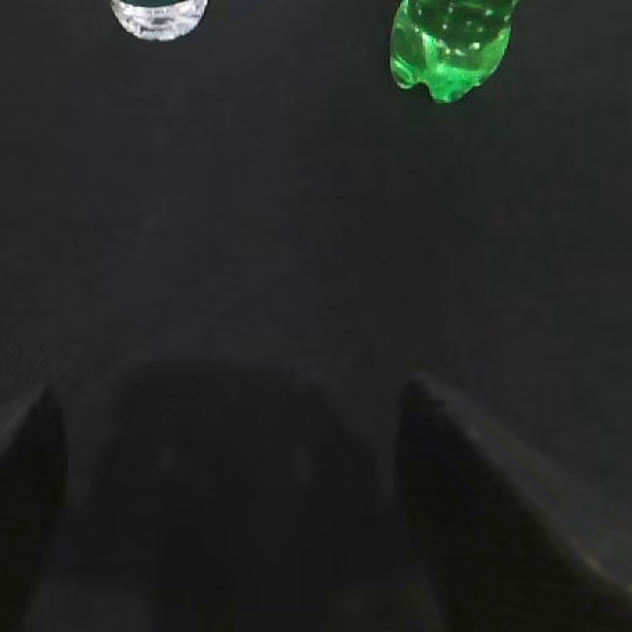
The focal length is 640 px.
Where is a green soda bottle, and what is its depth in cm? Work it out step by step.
Pixel: (449, 45)
Edges: (391, 51), (504, 51)
Apparent span = 504 − 391 = 113 px
Real span ≈ 5.6 cm
Depth = focal length × real span ÷ apparent span = 640 × 5.6 ÷ 113 = 31.7 cm
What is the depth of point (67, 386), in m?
0.281
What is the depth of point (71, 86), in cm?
36.0
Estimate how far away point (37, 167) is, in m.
0.335
